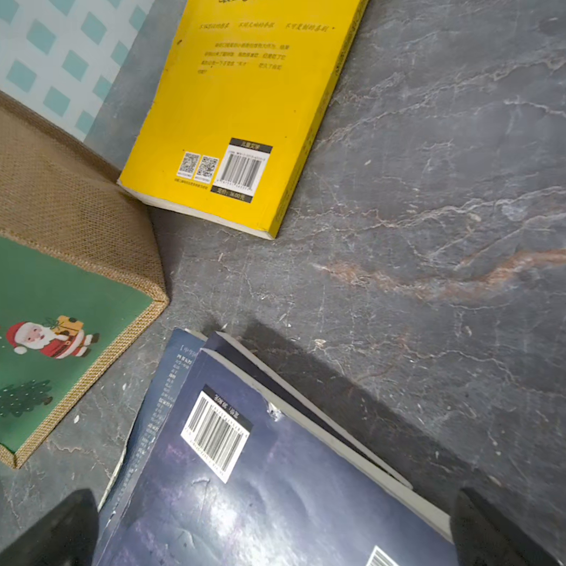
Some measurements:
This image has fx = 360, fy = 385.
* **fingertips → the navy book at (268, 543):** 6.7 cm
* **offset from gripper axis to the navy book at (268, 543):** left by 0.4 cm, down by 5.9 cm
